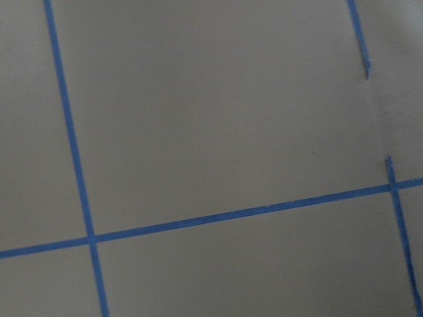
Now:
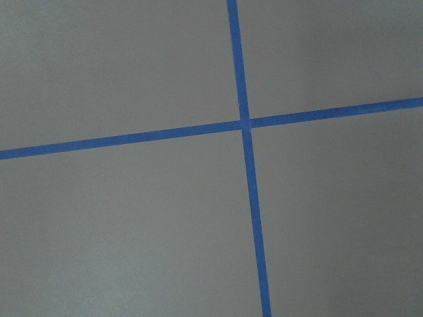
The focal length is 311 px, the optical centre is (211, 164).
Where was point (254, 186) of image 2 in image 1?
[102, 291]
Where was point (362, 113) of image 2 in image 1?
[184, 228]
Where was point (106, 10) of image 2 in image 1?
out of view
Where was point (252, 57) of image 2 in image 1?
[95, 188]
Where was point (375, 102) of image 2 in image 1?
[192, 218]
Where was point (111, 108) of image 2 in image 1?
out of view
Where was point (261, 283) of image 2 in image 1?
out of view
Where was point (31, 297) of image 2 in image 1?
out of view
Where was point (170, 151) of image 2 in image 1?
[33, 266]
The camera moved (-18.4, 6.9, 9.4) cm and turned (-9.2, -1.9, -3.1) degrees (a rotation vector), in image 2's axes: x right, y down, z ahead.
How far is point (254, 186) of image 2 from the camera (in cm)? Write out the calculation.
Same point in image 1: (102, 291)
Lens distortion: small
Corrected for the turn = (102, 291) rotated by (9.2, 1.9, 3.1) degrees = (113, 230)
Disparity in x = 113 - 254 = -141 px
Pixels from centre = 113 - 211 = -98 px
Depth = (focal length * move right - pixels from centre * move ahead) / disparity = (311 * (-18.4) - (-98) * 9.4) / (-141) = (-5722.4 - (-921.2)) / (-141) = -4801.2 / (-141) = 34.1 cm
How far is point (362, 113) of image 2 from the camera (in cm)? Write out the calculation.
Same point in image 1: (184, 228)
Lens distortion: small
Corrected for the turn = (184, 228) rotated by (9.2, 1.9, 3.1) degrees = (193, 176)
Disparity in x = 193 - 362 = -169 px
Pixels from centre = 193 - 211 = -18 px
Depth = (focal length * move right - pixels from centre * move ahead) / disparity = (311 * (-18.4) - (-18) * 9.4) / (-169) = (-5722.4 - (-169.2)) / (-169) = -5553.2 / (-169) = 32.9 cm
